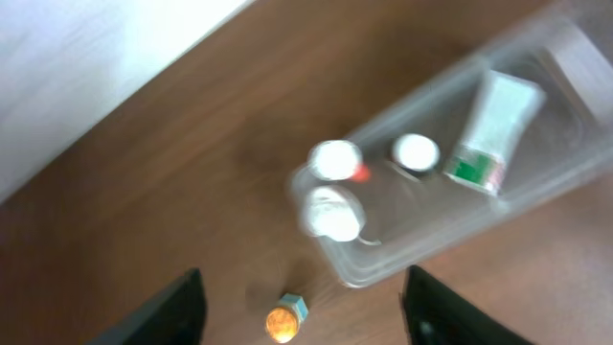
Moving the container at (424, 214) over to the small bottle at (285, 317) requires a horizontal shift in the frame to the left.
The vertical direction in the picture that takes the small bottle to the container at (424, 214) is up.
